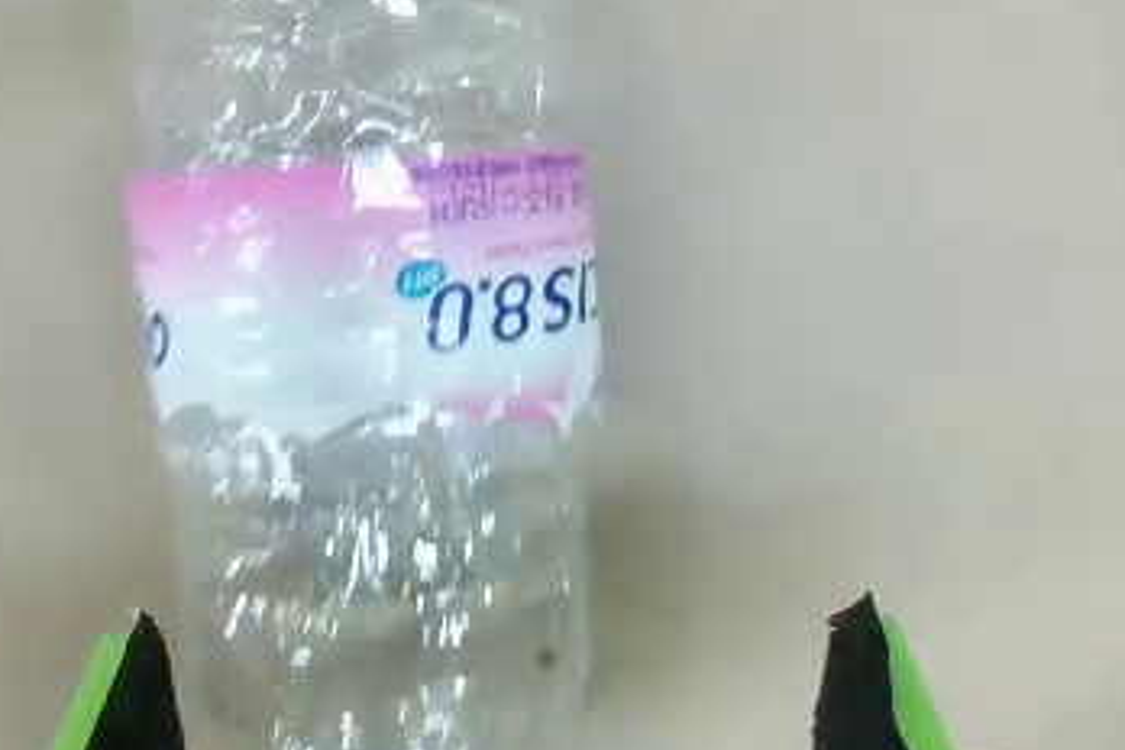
Query: Choose which is longer in real life, the pinkish label at (328, 292) or the bottle at (363, 240).
a. the pinkish label
b. the bottle
Result: b
Query: Which way, right or left, should the pinkish label at (328, 292) be shifted to be centred horizontally in the image?
a. left
b. right
Result: b
Query: The camera is staying still. Which way should the bottle at (363, 240) move so it's centred from side to side in the photo?
a. left
b. right
Result: b
